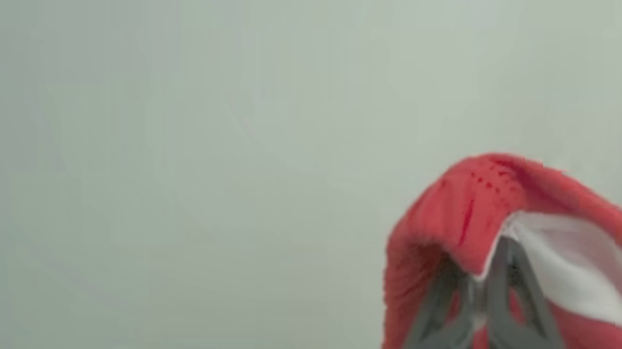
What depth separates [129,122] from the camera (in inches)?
19.89

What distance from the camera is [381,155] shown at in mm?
633

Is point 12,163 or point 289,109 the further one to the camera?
point 289,109

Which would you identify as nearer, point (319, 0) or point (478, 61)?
point (319, 0)

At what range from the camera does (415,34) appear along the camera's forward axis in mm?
601

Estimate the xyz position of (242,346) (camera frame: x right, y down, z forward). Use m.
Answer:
(-0.072, 0.185, 0.613)

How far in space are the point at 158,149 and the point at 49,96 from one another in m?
0.09

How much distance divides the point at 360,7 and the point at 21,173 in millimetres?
320

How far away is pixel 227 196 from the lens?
0.56 meters

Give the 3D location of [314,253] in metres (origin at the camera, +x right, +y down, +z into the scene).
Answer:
(0.006, 0.089, 0.627)

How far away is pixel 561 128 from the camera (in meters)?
0.73

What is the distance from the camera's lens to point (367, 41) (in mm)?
582

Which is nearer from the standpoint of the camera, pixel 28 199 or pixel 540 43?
pixel 28 199

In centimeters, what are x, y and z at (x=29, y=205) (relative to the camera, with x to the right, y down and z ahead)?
(-20.7, 2.6, 48.5)

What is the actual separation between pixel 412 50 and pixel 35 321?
0.43 meters

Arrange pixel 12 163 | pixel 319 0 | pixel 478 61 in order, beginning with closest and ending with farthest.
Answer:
1. pixel 12 163
2. pixel 319 0
3. pixel 478 61

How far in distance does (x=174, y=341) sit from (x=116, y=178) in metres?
0.17

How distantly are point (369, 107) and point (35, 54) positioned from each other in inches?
11.46

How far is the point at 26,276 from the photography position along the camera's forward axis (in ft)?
1.63

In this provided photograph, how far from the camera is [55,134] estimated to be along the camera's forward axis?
19.00 inches

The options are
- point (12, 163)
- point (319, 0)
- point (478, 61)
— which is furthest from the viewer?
point (478, 61)

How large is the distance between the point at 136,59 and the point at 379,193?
0.922 feet

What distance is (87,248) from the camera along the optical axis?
1.682 ft
